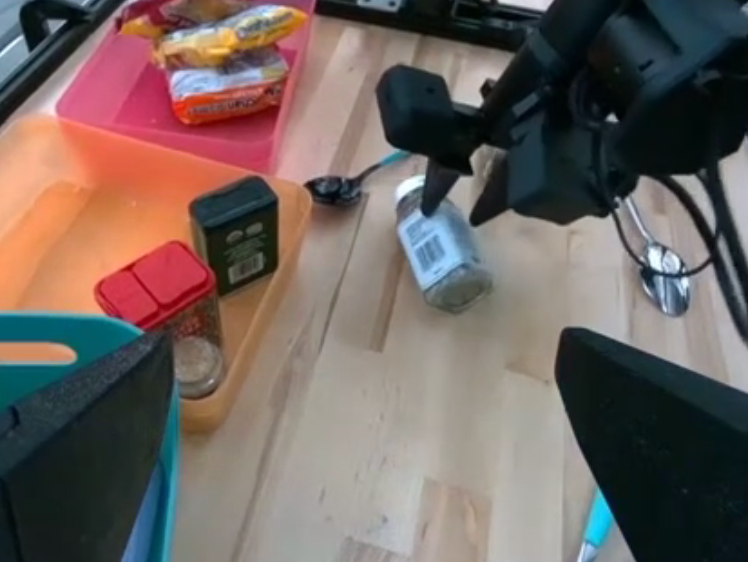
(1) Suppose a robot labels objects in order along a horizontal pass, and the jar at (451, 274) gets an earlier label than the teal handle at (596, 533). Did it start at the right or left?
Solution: left
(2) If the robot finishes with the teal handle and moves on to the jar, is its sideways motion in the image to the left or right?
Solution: left
